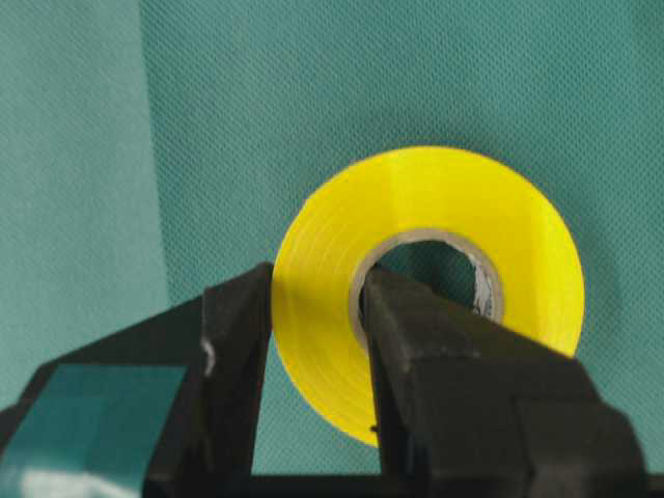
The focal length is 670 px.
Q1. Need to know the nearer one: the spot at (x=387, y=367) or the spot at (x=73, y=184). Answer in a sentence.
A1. Checking the spot at (x=387, y=367) against the spot at (x=73, y=184), the one with less depth is the spot at (x=387, y=367).

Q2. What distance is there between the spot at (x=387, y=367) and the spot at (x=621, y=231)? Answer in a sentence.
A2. The vector from the spot at (x=387, y=367) to the spot at (x=621, y=231) has a length of 3.7 inches.

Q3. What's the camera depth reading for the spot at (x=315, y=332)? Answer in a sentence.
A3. Along the camera's viewing axis, the spot at (x=315, y=332) is 5.8 inches out.

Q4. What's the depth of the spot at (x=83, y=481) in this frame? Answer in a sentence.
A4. Looking through the camera, the spot at (x=83, y=481) is about 3.0 inches away.

